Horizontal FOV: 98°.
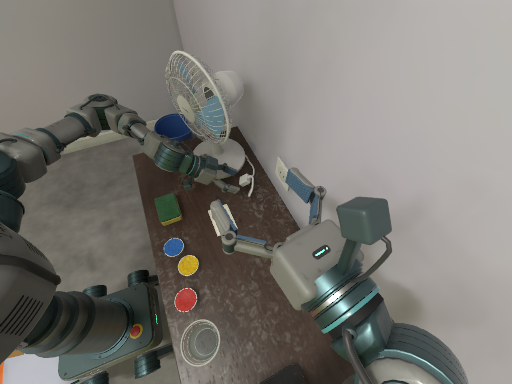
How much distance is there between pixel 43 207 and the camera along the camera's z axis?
154.5 cm

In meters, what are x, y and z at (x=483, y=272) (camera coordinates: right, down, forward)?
(0.268, 0.095, 0.262)

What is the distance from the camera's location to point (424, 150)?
276 millimetres

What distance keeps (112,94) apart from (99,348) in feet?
5.340

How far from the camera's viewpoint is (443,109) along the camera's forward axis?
243 millimetres

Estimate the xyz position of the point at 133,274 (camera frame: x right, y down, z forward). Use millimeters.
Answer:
(-547, 369, 994)

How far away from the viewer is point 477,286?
0.274 meters

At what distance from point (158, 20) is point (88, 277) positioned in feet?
5.385

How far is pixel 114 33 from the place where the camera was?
1.382 meters

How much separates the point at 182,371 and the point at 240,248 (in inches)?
19.46

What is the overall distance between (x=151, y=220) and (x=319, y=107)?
0.608 m

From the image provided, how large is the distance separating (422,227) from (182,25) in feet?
5.398

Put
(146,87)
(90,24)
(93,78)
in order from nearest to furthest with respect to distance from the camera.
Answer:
(90,24), (93,78), (146,87)

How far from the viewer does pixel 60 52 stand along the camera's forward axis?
4.411 ft

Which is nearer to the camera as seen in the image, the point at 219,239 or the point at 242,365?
the point at 242,365

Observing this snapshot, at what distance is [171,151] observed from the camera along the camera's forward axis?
575 mm

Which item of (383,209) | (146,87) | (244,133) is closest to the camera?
(383,209)

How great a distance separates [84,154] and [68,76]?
1.995 feet

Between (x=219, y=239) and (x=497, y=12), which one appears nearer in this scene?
(x=497, y=12)

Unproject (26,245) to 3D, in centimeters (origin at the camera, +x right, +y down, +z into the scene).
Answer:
(-42.0, 9.8, 40.7)

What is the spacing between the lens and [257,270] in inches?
25.57

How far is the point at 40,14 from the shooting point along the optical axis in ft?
3.919

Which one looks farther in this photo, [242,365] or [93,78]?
[93,78]
